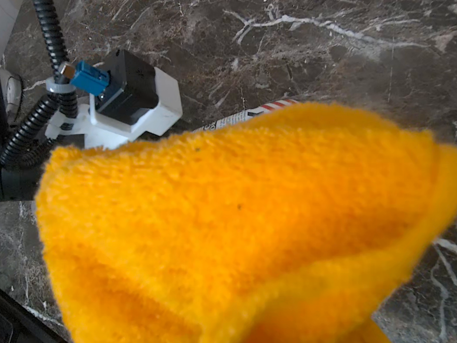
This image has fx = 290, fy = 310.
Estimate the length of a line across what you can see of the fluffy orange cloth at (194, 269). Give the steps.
Physical size ≈ 10.0 cm
Edges: (49, 269), (412, 269)
Apparent size = 412 − 49 = 363 px
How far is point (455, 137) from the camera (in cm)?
22.4
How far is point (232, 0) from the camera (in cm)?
35.6
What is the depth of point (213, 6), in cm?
36.8
